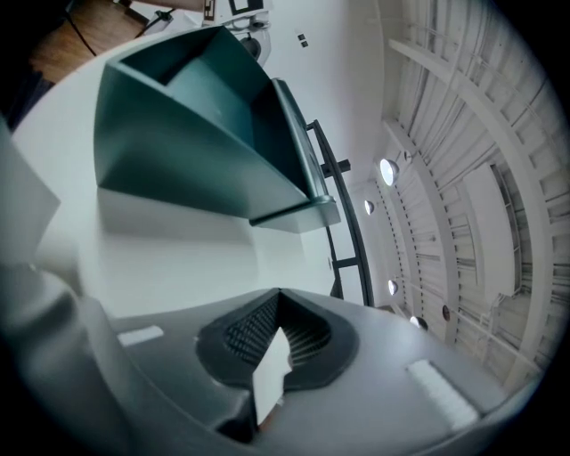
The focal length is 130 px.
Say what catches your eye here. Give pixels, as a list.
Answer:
- box (187, 124)

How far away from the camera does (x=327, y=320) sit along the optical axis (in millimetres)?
61

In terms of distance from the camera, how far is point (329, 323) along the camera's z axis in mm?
58

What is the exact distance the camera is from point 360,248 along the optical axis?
2.984ft

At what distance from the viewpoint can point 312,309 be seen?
76 millimetres

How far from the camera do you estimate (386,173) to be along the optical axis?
6.398 ft

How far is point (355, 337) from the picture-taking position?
1.73 inches

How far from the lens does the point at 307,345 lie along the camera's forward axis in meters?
0.072
